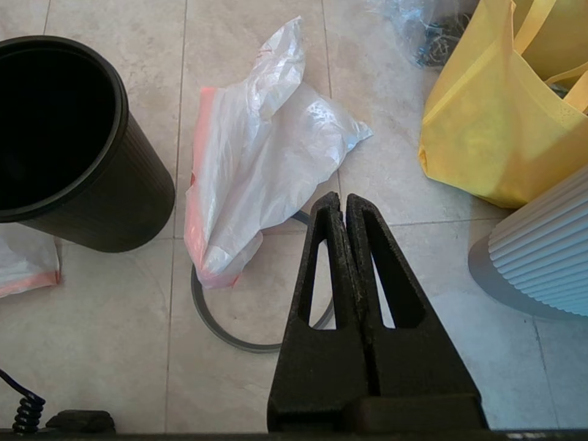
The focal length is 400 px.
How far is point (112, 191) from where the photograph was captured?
0.516m

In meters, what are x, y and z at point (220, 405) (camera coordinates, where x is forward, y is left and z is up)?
(0.616, 0.115, -0.289)

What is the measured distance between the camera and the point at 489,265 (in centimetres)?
59.1

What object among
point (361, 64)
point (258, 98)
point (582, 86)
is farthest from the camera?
point (361, 64)

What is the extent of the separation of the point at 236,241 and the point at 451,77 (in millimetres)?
416

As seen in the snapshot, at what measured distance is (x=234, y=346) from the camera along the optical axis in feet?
2.105

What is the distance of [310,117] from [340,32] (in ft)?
0.828

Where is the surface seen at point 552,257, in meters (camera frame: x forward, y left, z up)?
(0.454, -0.312, -0.045)

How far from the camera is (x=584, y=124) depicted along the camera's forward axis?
396 millimetres

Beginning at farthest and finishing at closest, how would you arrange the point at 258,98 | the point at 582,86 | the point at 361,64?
the point at 361,64
the point at 258,98
the point at 582,86

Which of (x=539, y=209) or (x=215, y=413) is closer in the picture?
(x=539, y=209)

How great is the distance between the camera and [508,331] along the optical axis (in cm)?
63.7

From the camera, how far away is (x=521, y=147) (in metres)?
0.498

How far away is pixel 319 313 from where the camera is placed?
0.645 m

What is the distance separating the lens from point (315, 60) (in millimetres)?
796

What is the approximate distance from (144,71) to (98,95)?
0.770 feet

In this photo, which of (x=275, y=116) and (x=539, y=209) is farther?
(x=275, y=116)

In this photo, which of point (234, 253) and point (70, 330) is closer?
point (234, 253)

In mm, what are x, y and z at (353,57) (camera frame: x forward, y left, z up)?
(796, -121, 334)

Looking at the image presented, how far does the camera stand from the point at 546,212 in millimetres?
436

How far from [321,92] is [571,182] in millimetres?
492

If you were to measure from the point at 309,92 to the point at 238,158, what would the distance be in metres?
0.239

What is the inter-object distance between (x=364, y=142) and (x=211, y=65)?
0.350 m
